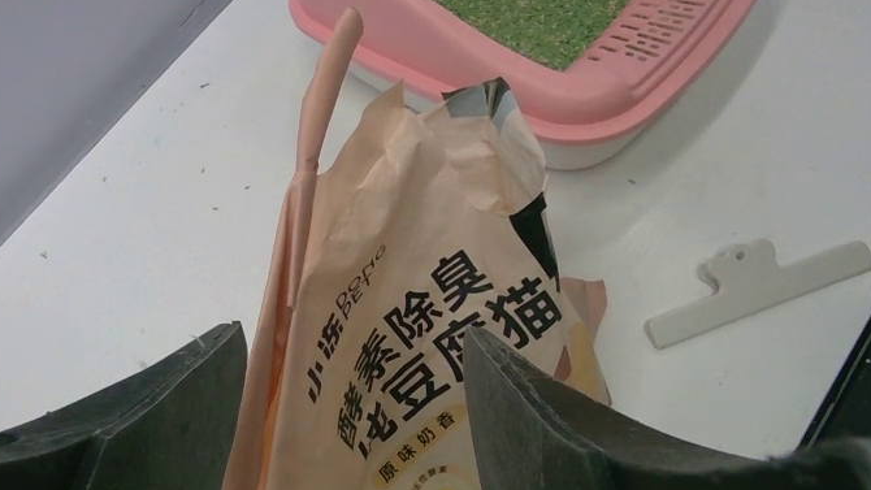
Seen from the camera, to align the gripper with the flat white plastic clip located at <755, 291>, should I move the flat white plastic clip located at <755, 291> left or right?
Left.
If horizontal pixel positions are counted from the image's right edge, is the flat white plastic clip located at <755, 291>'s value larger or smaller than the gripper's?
Smaller.
